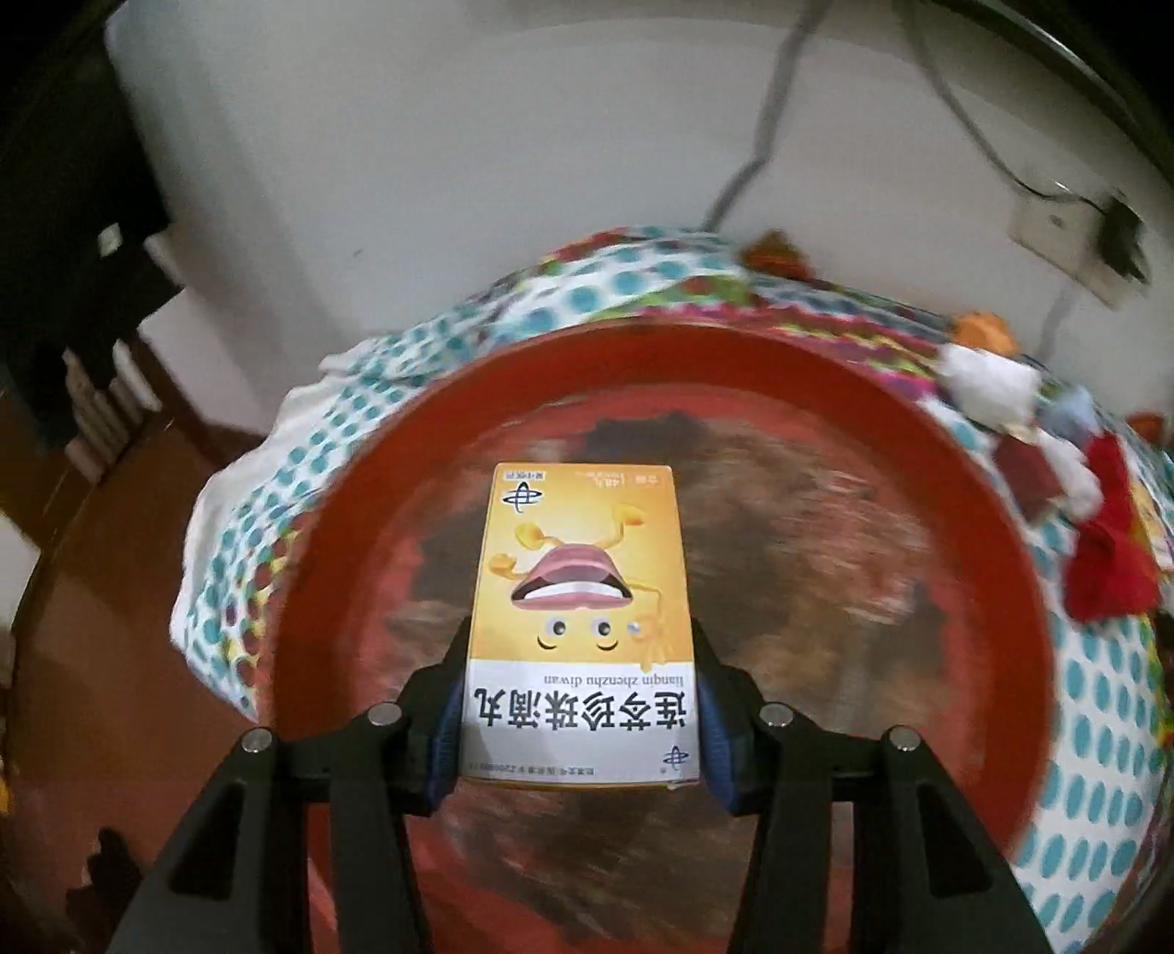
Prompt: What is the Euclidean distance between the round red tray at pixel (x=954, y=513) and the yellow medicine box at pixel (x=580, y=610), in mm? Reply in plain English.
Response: The estimated distance from the yellow medicine box at pixel (x=580, y=610) to the round red tray at pixel (x=954, y=513) is 198 mm.

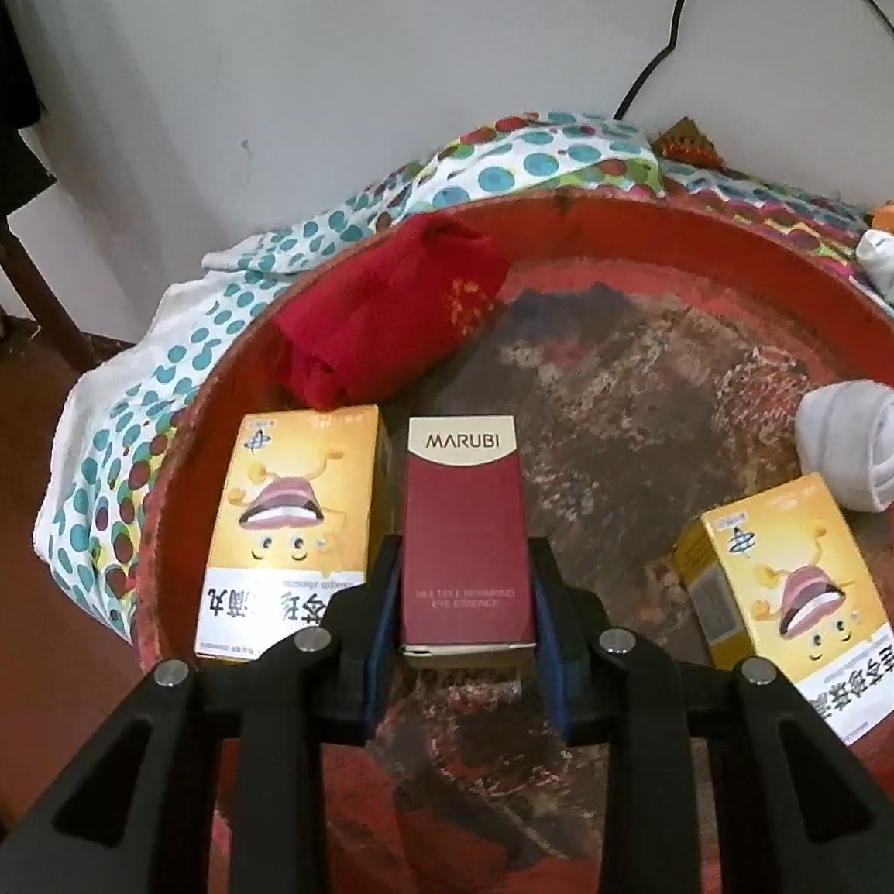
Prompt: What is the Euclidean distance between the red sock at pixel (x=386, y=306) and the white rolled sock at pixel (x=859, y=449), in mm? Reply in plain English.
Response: The estimated distance from the white rolled sock at pixel (x=859, y=449) to the red sock at pixel (x=386, y=306) is 173 mm.

